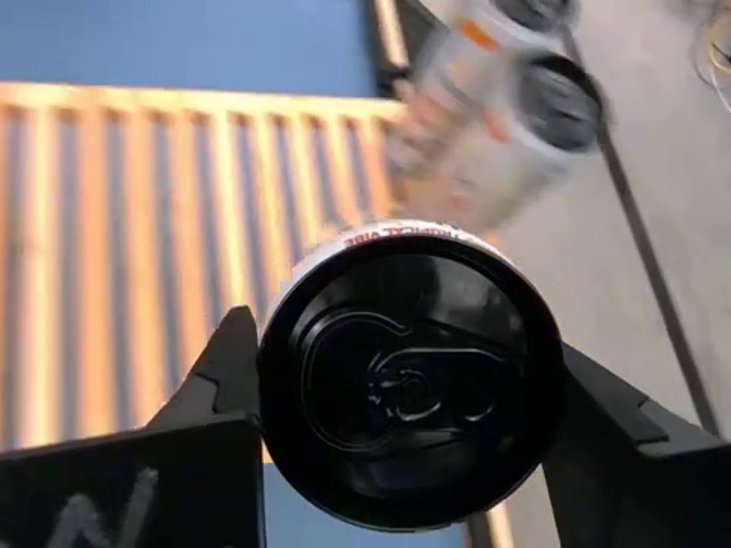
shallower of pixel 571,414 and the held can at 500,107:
pixel 571,414
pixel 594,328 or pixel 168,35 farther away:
pixel 594,328
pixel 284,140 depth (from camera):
14.2 inches
